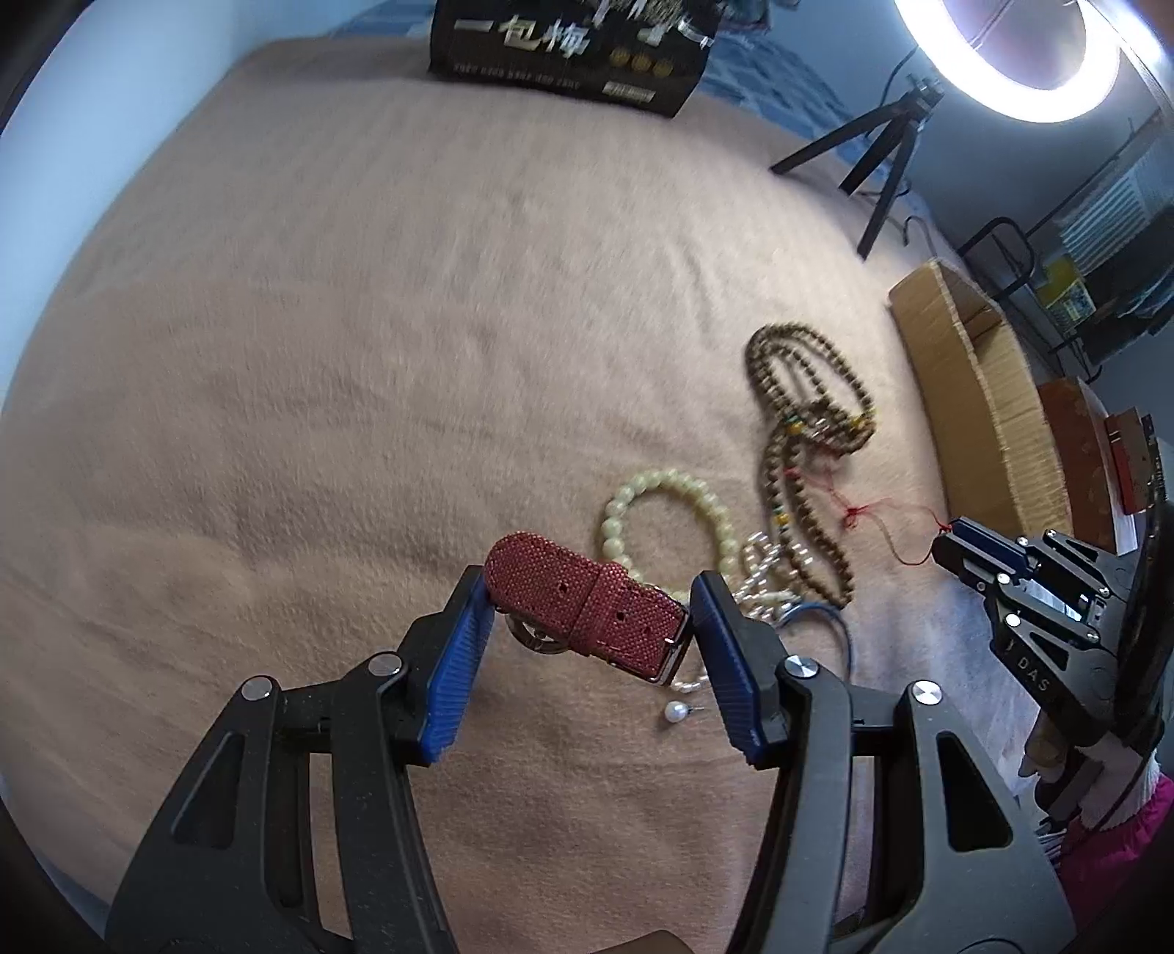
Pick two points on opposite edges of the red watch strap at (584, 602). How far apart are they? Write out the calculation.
Real size: about 2.1 cm
Edges: (563, 641), (606, 563)
Apparent size = sqrt((606 - 563)^2 + (641 - 563)^2) = 89 px
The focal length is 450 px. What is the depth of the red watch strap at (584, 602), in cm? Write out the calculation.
Depth = focal length * real size / apparent size = 450 * 2.1 / 89 = 10.6 cm
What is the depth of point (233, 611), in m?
0.13
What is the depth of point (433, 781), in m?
0.13
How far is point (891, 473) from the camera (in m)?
0.24
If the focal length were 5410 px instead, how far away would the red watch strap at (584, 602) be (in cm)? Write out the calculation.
Depth = focal length * real size / apparent size = 5410 * 2.1 / 89 = 127.7 cm
